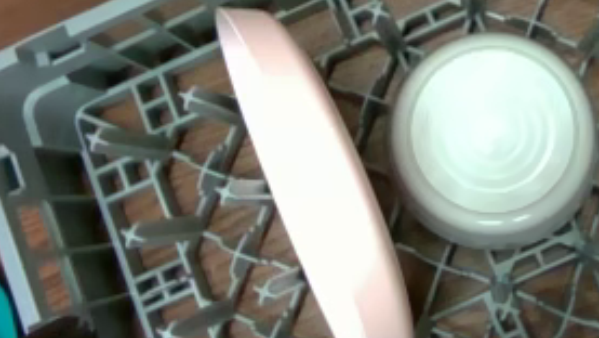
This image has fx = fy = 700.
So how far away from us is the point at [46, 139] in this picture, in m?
The distance between the lens and the point at [46, 139] is 0.440m.
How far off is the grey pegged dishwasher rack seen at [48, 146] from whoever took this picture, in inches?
The camera is separated from the grey pegged dishwasher rack seen at [48, 146] by 17.4in.
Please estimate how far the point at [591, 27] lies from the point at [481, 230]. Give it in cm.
Taking depth into account, the point at [591, 27] and the point at [481, 230] are 16.5cm apart.
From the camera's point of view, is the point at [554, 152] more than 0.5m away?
No.
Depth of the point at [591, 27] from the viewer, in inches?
From the lens, the point at [591, 27] is about 15.8in away.
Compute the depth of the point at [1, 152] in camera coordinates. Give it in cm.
The point at [1, 152] is at a depth of 40.2cm.
